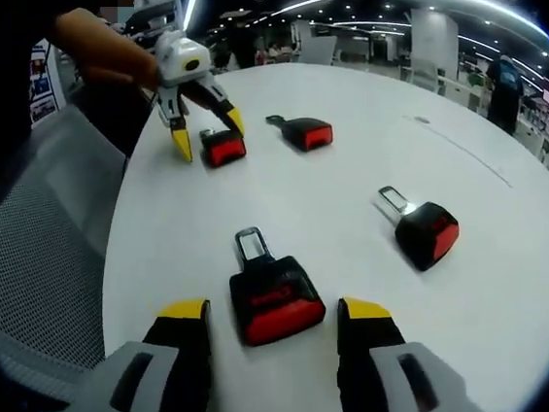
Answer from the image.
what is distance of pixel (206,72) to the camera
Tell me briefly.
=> Maybe 25.9 cm.
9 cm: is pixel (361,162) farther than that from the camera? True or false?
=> true
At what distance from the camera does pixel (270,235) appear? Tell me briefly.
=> Pixel (270,235) sits about 16.1 cm away.
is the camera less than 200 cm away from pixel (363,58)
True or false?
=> false
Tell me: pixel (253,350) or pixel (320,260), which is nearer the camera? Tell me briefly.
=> The closer one is pixel (253,350).
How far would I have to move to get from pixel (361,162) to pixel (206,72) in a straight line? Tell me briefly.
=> I'd say 26.3 cm.
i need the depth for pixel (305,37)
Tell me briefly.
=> Close to 136.1 cm.
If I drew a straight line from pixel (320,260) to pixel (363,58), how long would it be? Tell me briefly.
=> It comes to 568.2 cm.
